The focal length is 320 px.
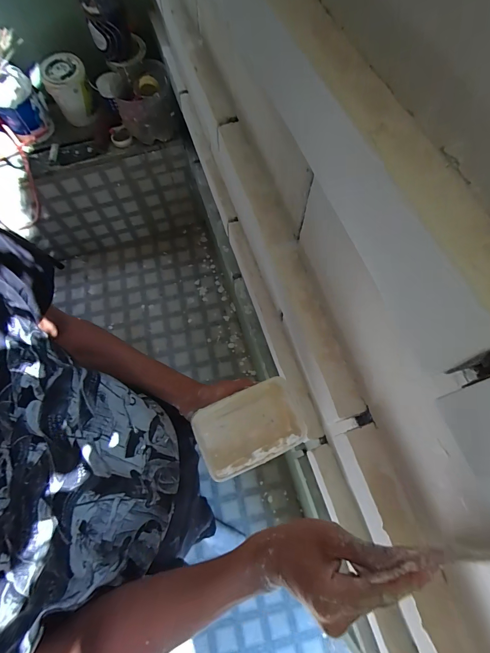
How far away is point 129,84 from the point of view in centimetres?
126.9

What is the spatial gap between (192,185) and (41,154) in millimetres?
645

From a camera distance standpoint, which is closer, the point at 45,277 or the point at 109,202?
the point at 45,277

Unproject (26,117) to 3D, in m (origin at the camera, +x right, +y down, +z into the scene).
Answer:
(-0.848, -0.814, 1.252)

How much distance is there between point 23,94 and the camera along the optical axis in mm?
1216

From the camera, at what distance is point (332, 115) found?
26.1 centimetres

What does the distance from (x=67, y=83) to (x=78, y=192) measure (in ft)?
1.277

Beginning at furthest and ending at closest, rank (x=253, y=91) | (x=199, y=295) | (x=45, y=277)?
1. (x=199, y=295)
2. (x=253, y=91)
3. (x=45, y=277)

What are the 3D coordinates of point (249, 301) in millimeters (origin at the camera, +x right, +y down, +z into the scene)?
(15, -86, 1119)

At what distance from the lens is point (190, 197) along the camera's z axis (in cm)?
165.2

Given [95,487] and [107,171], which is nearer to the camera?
[95,487]

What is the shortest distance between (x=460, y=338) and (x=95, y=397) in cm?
33.8

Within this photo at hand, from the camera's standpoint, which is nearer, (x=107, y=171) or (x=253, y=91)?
(x=253, y=91)

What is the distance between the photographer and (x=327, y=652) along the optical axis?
118.7 cm

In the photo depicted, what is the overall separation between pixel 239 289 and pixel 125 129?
850 millimetres

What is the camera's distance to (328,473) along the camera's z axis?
0.646 m

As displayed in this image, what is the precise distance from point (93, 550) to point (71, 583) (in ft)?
0.184

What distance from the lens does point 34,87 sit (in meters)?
1.326

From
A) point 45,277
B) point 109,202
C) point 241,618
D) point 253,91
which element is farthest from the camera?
point 109,202

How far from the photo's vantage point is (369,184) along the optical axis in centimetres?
23.5

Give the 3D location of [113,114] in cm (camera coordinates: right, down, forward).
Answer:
(-53.7, -86.9, 131.9)

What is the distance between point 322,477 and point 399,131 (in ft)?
2.041

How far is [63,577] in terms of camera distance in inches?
10.64
